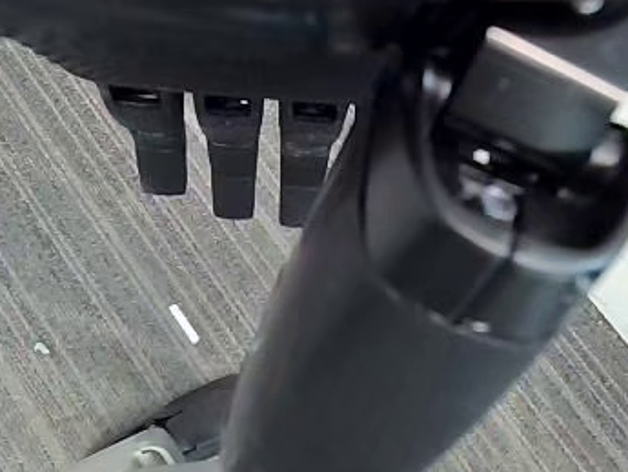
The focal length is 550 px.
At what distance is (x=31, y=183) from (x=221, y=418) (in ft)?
1.10

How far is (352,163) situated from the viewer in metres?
0.06

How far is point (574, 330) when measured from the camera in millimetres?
626

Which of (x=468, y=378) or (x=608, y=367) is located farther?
(x=608, y=367)

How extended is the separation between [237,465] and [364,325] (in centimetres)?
4.6

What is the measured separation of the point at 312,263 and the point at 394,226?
1.5cm

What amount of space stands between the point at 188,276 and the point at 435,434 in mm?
573

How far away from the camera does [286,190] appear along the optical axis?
5.11 inches

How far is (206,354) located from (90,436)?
137mm

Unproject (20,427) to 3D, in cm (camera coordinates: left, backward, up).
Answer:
(29.1, -56.2, -19.0)

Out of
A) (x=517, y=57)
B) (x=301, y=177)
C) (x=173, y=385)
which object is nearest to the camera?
(x=517, y=57)

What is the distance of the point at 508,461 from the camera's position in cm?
58.1

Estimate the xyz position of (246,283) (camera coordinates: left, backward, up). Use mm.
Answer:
(77, -633, -54)

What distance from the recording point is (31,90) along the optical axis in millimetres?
650

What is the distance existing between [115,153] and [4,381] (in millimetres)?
267

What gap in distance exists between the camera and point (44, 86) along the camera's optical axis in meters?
0.65

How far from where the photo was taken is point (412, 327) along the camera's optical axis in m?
0.06

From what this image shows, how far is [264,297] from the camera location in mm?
632

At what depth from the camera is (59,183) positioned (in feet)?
2.06

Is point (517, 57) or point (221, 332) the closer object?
point (517, 57)

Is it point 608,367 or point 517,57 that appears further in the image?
point 608,367

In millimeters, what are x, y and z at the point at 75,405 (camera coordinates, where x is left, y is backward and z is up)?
(243, -575, -172)

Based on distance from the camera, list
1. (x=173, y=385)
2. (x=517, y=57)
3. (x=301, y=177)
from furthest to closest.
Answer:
1. (x=173, y=385)
2. (x=301, y=177)
3. (x=517, y=57)
